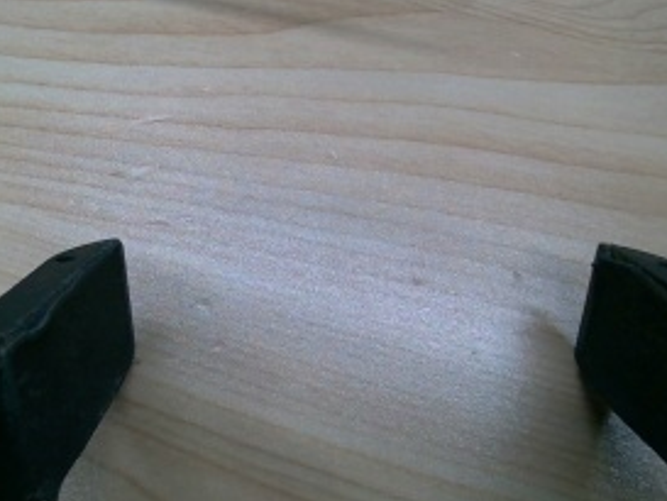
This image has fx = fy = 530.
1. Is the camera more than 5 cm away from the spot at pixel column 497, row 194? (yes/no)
Yes.
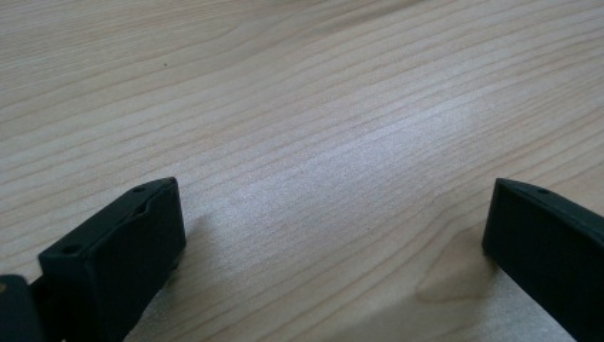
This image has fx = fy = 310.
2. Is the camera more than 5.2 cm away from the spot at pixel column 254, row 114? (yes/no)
Yes.
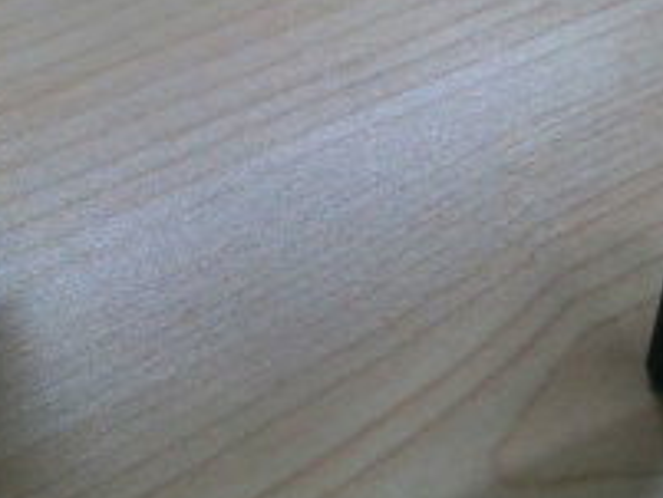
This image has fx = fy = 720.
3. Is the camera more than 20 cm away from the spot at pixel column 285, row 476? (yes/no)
No.
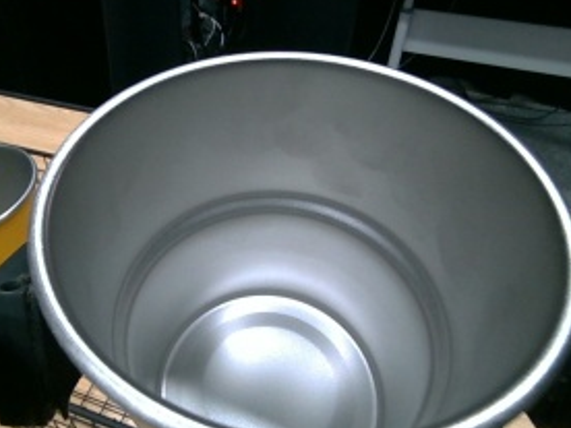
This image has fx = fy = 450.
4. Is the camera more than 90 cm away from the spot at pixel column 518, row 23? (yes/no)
Yes.
